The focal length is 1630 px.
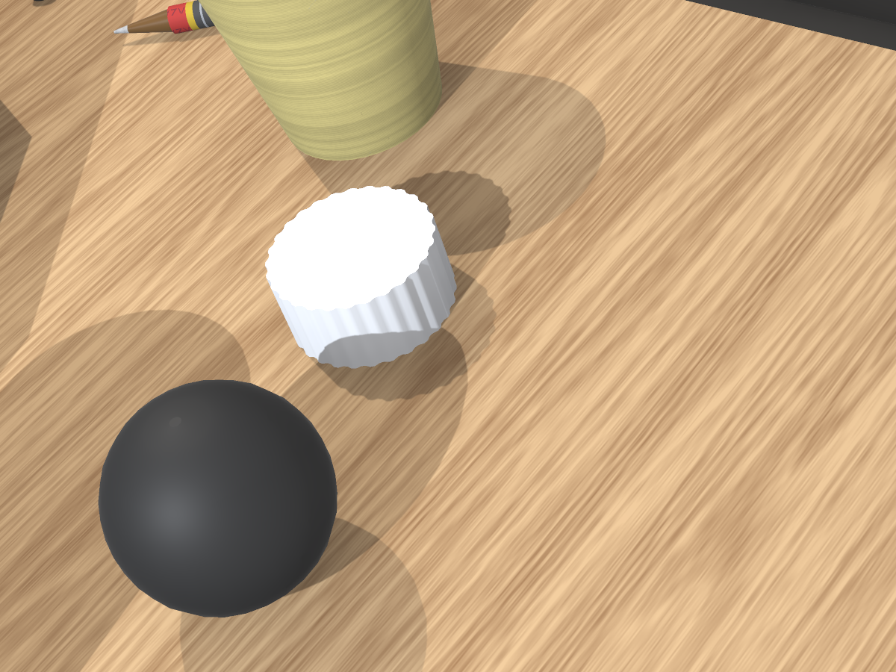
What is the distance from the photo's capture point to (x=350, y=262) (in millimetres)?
446

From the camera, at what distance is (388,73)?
493mm

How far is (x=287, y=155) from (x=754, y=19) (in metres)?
0.154

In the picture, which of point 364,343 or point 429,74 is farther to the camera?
point 429,74

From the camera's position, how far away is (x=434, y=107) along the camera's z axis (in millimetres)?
520

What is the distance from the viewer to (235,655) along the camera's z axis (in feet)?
1.292

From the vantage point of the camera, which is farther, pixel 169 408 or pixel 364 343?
pixel 364 343

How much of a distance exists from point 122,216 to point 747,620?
0.258 m

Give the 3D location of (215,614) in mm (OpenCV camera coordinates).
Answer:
(-54, 65, 381)

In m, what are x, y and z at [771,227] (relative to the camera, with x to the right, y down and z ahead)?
(0.089, -0.030, 0.447)

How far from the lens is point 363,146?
51.1 cm

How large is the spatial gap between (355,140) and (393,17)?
0.045 m

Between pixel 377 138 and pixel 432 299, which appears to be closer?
pixel 432 299

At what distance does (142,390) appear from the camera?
0.467m

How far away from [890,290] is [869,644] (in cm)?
10.6

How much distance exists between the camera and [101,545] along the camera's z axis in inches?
16.92

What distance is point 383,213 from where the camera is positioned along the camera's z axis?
17.96 inches
